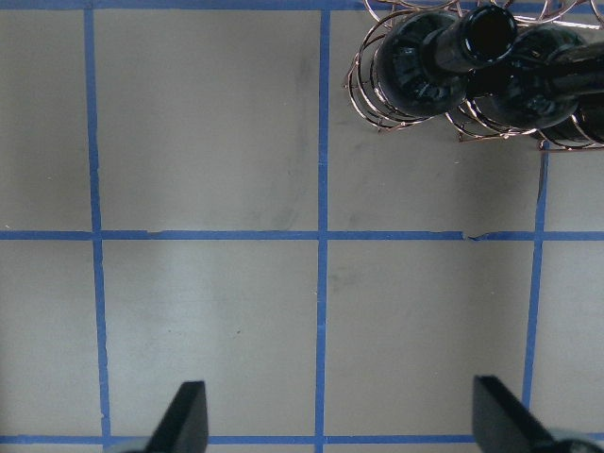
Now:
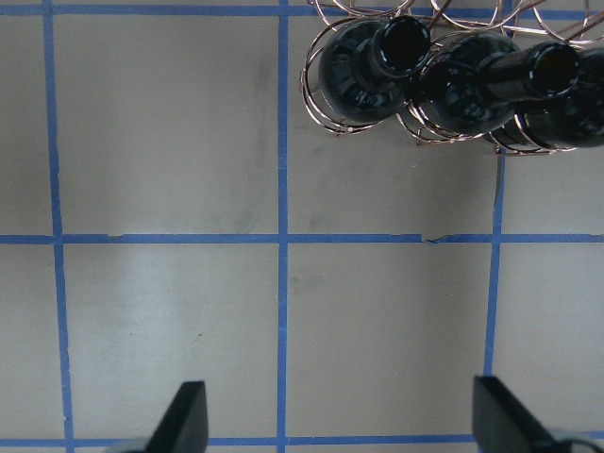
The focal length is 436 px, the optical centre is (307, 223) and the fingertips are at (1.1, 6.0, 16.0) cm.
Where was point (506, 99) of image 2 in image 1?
[573, 92]
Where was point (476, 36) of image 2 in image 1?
[535, 29]
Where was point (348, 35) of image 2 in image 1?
[409, 28]
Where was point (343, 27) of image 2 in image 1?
[402, 21]
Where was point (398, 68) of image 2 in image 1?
[481, 58]
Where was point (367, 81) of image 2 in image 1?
[430, 74]
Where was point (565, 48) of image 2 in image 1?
out of view
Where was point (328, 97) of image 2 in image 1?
[386, 90]
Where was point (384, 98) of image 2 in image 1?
[445, 91]
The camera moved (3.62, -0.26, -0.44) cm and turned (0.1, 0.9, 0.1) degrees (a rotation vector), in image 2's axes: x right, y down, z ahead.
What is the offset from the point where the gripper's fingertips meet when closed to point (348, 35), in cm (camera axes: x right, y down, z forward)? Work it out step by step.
Same point in image 1: (409, 28)
Lens distortion: small
With the camera's turn undone = (409, 28) rotated by (-0.1, -0.9, -0.1) degrees = (401, 29)
Disparity in x = 401 − 348 = 53 px
Pixels from centre = 401 − 307 = 94 px
Depth = (focal length × move right − pixels from centre × move ahead) / disparity = (436 × 3.62 − 94 × (-0.44)) / 53 = (1578.32 − (-41.36)) / 53 = 1619.68 / 53 = 30.6 cm
Right of the camera = (x − centre x) × depth / focal length = (348 − 307) × 30.6 / 436 = 2.9 cm
Down from the camera = (y − centre y) × depth / focal length = (35 − 223) × 30.6 / 436 = -13.2 cm
From the fingertips = (right, down, depth) − fingertips = (2.9, -13.2, 30.6) − (1.1, 6.0, 16.0) = (1.8, -19.2, 14.6) cm
Would the fingertips close on that exact spot? no
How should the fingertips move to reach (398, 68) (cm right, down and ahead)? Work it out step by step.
Same point in image 1: (481, 58)
Lens distortion: small
With the camera's turn undone = (481, 58) rotated by (-0.1, -0.9, -0.1) degrees = (473, 60)
Disparity in x = 473 − 398 = 75 px
Pixels from centre = 473 − 307 = 166 px
Depth = (focal length × move right − pixels from centre × move ahead) / disparity = (436 × 3.62 − 166 × (-0.44)) / 75 = (1578.32 − (-73.04)) / 75 = 1651.36 / 75 = 22.0 cm
Right of the camera = (x − centre x) × depth / focal length = (398 − 307) × 22.0 / 436 = 4.6 cm
Down from the camera = (y − centre y) × depth / focal length = (68 − 223) × 22.0 / 436 = -7.8 cm
From the fingertips = (right, down, depth) − fingertips = (4.6, -7.8, 22.0) − (1.1, 6.0, 16.0) = (3.5, -13.8, 6.0) cm
Would the fingertips close on that exact spot? no
